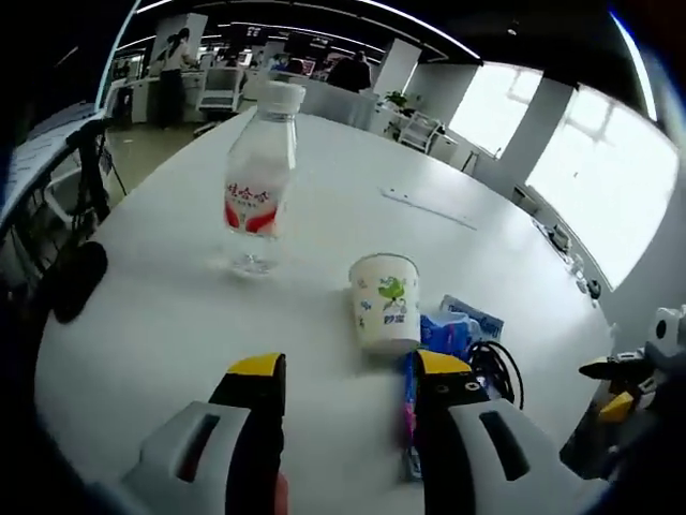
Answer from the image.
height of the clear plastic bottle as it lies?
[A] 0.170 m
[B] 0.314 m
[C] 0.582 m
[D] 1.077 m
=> A
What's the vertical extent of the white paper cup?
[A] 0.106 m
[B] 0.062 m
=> B
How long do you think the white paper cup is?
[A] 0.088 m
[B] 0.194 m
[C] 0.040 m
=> A
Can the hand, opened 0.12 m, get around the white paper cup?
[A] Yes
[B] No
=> A
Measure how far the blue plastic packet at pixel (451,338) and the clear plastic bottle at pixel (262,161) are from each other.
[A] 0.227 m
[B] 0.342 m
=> A
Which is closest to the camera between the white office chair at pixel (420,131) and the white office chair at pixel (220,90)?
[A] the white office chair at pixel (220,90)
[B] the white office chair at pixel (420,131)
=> A
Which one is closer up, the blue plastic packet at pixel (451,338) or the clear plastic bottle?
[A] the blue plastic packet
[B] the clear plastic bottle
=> B
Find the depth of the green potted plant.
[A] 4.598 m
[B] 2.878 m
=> B
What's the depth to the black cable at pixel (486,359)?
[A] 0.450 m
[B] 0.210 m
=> B
